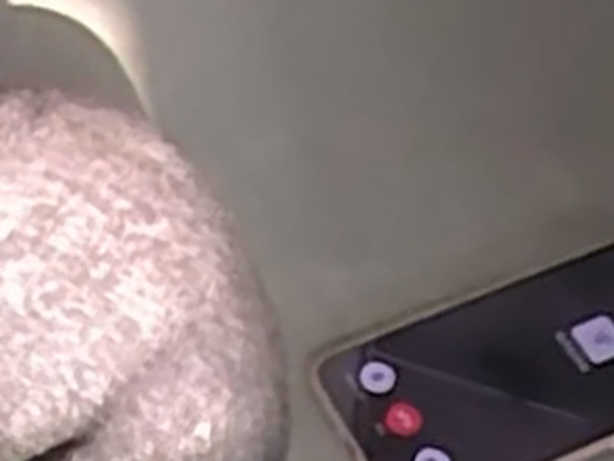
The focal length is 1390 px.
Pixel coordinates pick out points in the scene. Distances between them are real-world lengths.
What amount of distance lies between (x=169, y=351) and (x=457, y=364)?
0.280 m

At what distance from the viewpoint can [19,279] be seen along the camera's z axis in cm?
26.8

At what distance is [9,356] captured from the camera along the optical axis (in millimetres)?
265

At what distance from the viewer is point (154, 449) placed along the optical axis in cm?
26.9

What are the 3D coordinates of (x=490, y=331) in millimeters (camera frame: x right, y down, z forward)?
(71, 39, 555)

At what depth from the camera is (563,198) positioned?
60.9 cm

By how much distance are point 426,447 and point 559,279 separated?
0.320 feet

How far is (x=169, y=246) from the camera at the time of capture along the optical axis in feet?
0.922

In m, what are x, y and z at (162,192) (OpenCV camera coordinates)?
(-0.030, -0.008, 0.286)

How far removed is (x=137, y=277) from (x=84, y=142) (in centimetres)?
3.3

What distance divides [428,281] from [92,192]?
1.033ft

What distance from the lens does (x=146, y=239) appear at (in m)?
0.278

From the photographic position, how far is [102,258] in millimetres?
272

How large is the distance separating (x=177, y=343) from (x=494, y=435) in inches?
10.48

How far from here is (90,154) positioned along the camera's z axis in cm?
28.4

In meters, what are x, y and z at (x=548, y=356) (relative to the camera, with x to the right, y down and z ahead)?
(0.091, 0.048, 0.545)

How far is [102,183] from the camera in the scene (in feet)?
0.919
